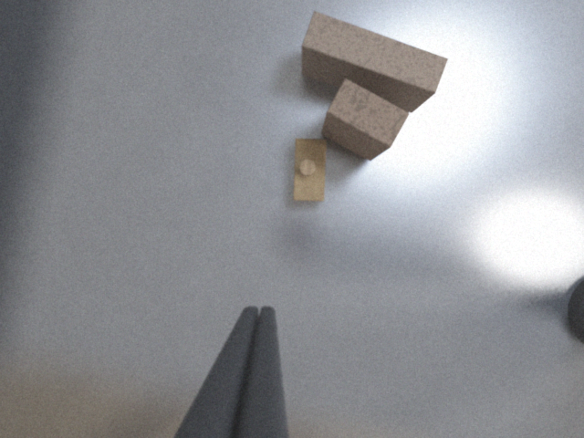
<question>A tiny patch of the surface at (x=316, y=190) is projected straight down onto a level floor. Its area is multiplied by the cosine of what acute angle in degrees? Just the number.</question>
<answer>0</answer>
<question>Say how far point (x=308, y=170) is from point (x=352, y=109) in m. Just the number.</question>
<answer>0.087</answer>
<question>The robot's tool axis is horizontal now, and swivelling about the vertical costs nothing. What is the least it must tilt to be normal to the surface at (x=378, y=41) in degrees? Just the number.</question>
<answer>90</answer>
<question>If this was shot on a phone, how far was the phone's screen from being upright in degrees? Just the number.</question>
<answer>88</answer>
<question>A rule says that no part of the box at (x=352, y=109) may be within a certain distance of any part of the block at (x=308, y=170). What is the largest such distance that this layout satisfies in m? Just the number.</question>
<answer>0.006</answer>
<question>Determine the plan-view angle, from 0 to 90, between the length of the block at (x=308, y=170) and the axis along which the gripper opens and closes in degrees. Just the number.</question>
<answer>88</answer>
